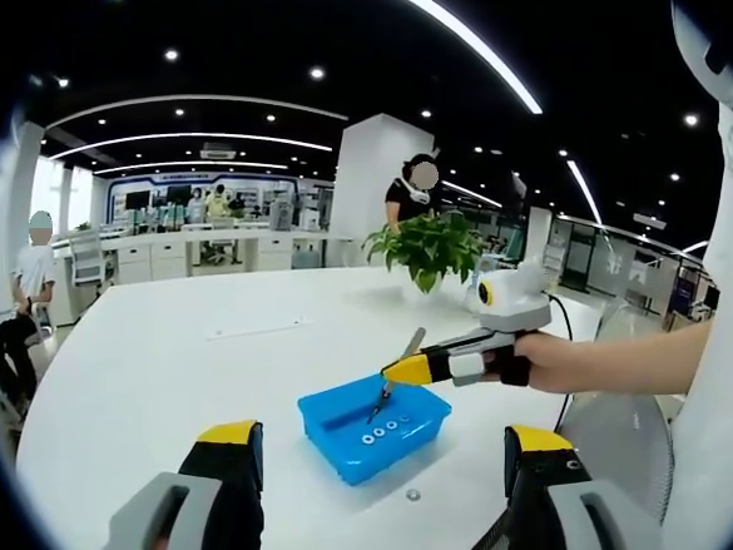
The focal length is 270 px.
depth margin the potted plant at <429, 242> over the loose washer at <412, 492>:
57.0 centimeters
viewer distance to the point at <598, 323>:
90.4 centimeters
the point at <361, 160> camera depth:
337.2 centimeters
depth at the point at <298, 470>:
23.6 centimeters
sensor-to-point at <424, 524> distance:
17.2 centimeters
